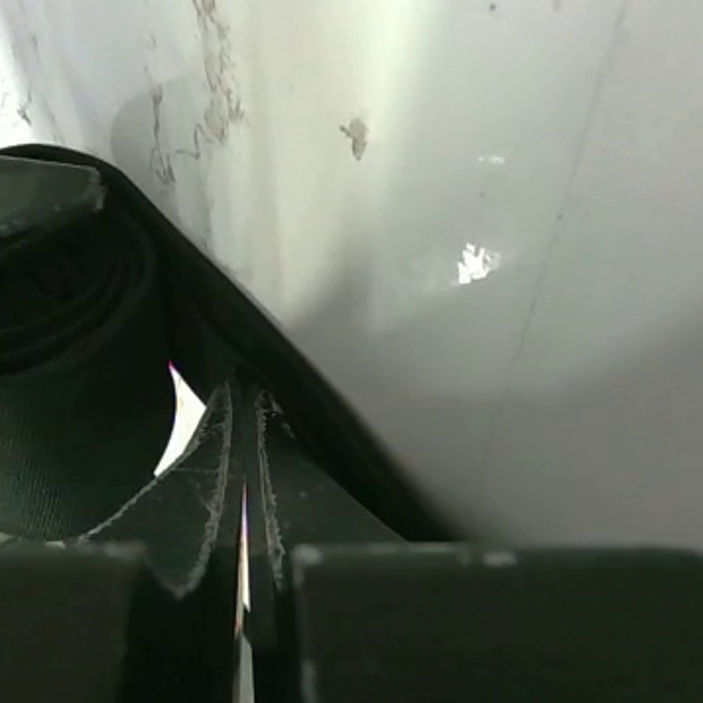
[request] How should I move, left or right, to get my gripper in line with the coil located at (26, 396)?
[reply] Left
